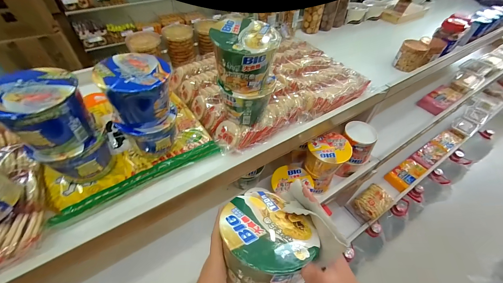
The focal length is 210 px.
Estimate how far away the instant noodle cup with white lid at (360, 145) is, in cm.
81.3
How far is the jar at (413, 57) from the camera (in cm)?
90.3
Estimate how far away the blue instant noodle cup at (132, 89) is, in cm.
44.2
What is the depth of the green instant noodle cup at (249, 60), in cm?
48.4
